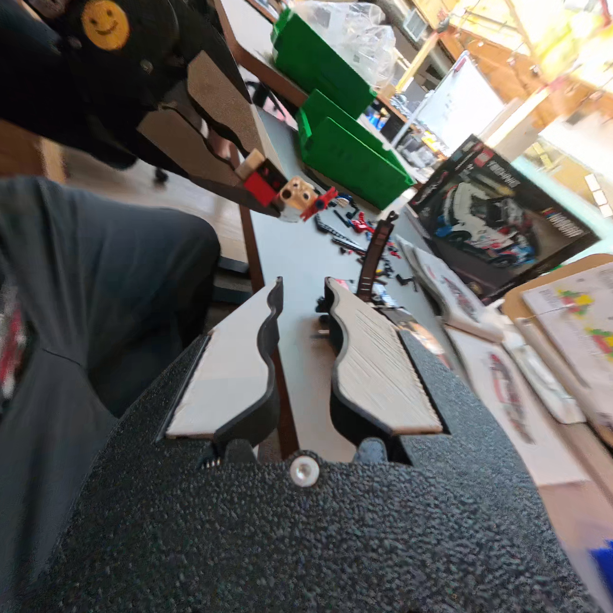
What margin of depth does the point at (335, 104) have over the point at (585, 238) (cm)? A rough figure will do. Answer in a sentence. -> Along the depth axis, the point at (335, 104) lies beyond the point at (585, 238) by 13 cm.
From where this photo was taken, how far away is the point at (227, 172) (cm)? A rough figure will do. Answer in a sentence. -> The point at (227, 172) has a depth from the camera of 17 cm.
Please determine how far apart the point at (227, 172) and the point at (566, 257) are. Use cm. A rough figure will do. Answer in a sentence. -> The straight-line distance between the point at (227, 172) and the point at (566, 257) is 75 cm.
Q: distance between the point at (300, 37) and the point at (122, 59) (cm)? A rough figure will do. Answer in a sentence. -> From the point at (300, 37) to the point at (122, 59) it is 67 cm.
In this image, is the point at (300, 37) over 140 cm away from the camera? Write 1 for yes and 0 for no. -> 0
